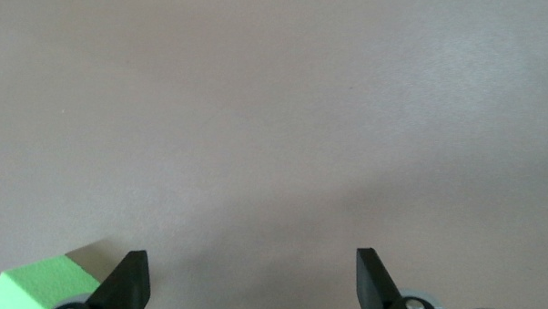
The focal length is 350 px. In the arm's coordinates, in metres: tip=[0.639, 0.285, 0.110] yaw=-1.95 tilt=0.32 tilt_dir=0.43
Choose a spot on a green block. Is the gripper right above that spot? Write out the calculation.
Green block: pixel (25, 292)
Spot straight below the gripper: (295, 216)
Error right in the image: about -0.189 m
Error up in the image: about -0.049 m
Image right, in the arm's axes = (cos(yaw), sin(yaw)) = (cos(-1.95), sin(-1.95)) = (-0.370, -0.929)
Image up, in the arm's axes = (-sin(yaw), cos(yaw)) = (0.929, -0.370)
Move = error right * image right + error up * image up = -0.189 * (-0.370, -0.929) + (-0.049) * (0.929, -0.370) = (0.024, 0.194) m
Target = tip + move = (0.639, 0.285) + (0.024, 0.194) = (0.663, 0.479) m
Length of the move = sqrt(0.024^2 + 0.194^2) = 0.195 m
Lined up (within 0.02 m)? 0.195 >= 0.02, so no
